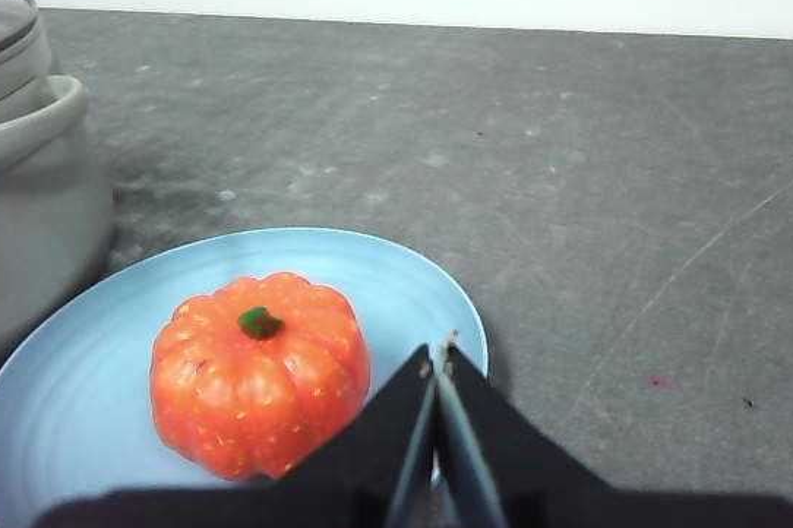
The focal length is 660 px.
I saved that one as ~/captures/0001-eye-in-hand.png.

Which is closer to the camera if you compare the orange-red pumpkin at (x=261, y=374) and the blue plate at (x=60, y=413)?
the orange-red pumpkin
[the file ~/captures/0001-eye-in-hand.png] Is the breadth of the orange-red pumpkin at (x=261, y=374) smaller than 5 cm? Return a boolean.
false
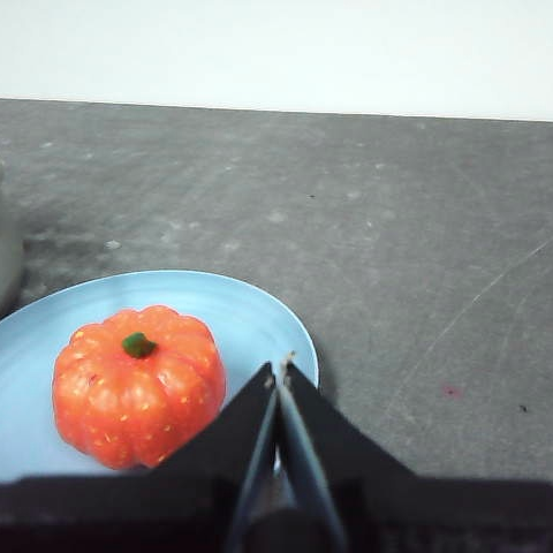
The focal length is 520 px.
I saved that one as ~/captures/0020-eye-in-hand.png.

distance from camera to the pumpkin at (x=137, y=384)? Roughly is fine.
22 cm
